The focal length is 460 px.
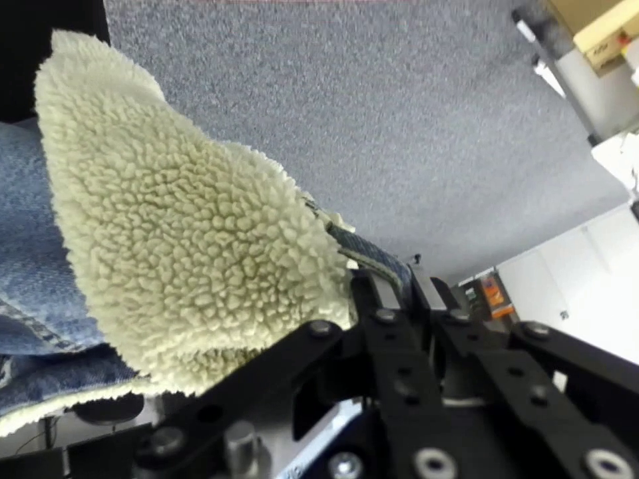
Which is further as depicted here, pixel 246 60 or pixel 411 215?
pixel 411 215

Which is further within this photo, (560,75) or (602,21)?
(560,75)

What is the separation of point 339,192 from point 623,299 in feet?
14.921

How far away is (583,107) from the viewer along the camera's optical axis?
1.899 m

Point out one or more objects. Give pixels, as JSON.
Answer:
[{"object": "fleece-lined denim jacket", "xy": [193, 227]}]

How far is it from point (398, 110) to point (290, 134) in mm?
576

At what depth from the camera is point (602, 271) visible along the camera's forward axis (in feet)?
19.097

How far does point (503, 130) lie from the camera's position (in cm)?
293.3

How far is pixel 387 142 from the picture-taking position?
2.608 meters

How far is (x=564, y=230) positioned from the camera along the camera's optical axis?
19.991 feet

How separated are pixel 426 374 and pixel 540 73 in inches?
105.51

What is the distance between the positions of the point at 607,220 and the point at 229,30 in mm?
5763

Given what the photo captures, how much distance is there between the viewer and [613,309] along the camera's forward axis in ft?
18.727

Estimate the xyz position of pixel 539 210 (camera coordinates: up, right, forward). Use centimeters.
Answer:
(30.5, 231.5, 486.8)

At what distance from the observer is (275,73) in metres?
1.831

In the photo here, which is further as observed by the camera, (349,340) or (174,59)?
(174,59)

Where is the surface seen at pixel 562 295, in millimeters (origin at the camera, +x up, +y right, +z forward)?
(-739, 3228, 6150)

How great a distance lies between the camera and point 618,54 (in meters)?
1.682
